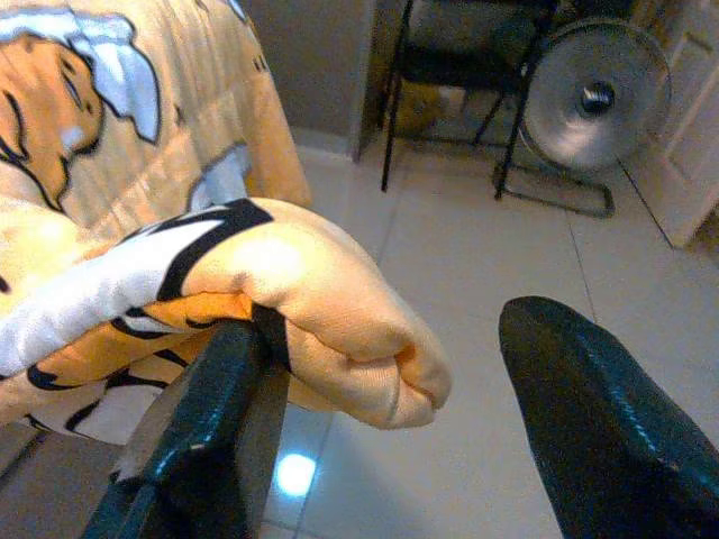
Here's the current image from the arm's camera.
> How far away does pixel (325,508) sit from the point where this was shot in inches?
The range from the camera to pixel (325,508) is 28 inches.
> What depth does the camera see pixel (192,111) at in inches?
The image puts pixel (192,111) at a depth of 23 inches.
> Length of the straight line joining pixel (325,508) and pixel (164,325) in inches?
The distance from pixel (325,508) to pixel (164,325) is 28 inches.
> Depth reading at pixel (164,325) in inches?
Pixel (164,325) lies at roughly 4 inches from the camera.
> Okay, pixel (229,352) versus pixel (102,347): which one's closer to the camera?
Between pixel (229,352) and pixel (102,347), the one that comes first in depth is pixel (229,352).
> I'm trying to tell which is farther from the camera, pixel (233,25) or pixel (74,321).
Between pixel (233,25) and pixel (74,321), the more distant from the lens is pixel (233,25).
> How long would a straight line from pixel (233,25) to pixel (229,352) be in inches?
The 3D distance between pixel (233,25) and pixel (229,352) comes to 30 inches.
